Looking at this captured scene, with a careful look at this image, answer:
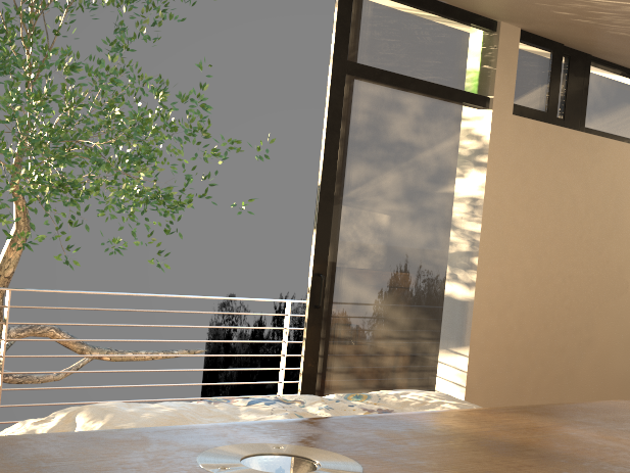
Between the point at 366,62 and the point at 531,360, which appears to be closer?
the point at 366,62

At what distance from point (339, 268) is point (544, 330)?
1.57 m

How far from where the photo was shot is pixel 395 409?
3.26 metres

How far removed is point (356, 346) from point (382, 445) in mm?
3718

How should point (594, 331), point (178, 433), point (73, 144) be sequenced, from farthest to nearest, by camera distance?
point (73, 144)
point (594, 331)
point (178, 433)

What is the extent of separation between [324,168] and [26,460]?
12.2 feet

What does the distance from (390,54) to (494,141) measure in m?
0.84

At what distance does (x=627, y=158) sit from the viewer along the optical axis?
570cm

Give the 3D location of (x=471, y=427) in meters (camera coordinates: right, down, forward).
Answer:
(0.17, 0.21, 0.99)

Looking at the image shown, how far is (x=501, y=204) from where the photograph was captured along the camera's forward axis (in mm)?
5058

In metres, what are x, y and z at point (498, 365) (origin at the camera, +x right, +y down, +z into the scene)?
(1.06, 0.74, 5.11)

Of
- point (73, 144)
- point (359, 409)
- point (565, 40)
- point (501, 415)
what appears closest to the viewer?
point (501, 415)

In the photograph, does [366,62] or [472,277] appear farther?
[472,277]

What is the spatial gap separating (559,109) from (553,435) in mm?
4679

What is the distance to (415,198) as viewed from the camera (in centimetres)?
473

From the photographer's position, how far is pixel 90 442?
0.79 m

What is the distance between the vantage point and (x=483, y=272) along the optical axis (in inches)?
197

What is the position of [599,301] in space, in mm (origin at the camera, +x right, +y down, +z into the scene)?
(1816, 417, 5613)

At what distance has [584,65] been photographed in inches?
216

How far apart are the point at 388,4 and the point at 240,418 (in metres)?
2.50

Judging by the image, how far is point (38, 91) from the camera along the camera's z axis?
7341mm

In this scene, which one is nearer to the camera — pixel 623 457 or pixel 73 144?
pixel 623 457

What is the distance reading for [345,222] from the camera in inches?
176
